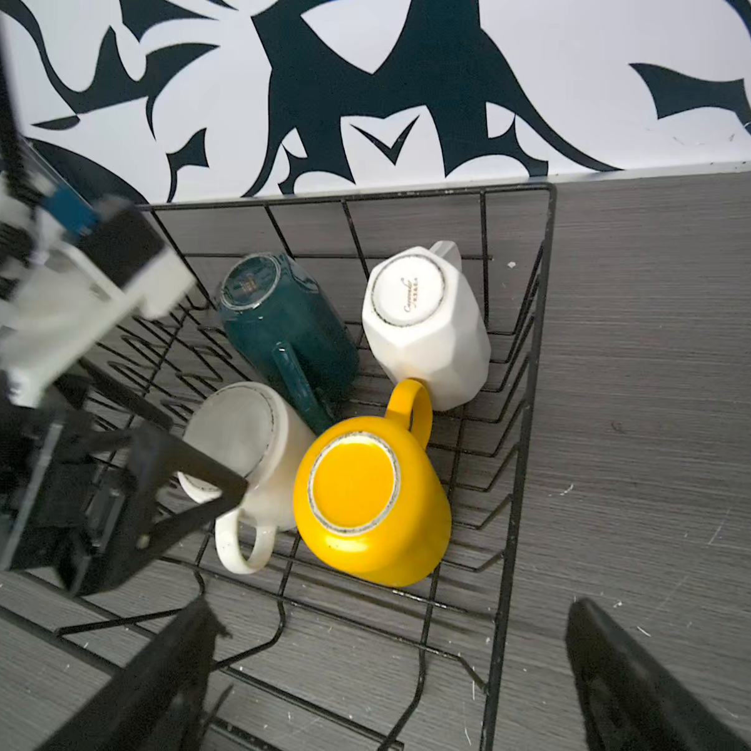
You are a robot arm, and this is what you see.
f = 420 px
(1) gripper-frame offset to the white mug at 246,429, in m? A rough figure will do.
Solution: left 0.09, down 0.07 and forward 0.17
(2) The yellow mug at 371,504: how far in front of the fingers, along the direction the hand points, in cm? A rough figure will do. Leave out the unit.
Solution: 10
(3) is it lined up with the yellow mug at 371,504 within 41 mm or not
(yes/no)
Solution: No.
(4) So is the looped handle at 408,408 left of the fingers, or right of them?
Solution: right
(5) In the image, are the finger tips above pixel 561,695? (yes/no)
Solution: Yes.
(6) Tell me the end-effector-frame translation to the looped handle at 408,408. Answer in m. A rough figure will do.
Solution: right 0.01, down 0.04 and forward 0.16
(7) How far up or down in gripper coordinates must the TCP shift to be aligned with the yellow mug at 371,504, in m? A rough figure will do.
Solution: down 0.06
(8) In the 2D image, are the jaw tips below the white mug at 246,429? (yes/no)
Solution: Yes.
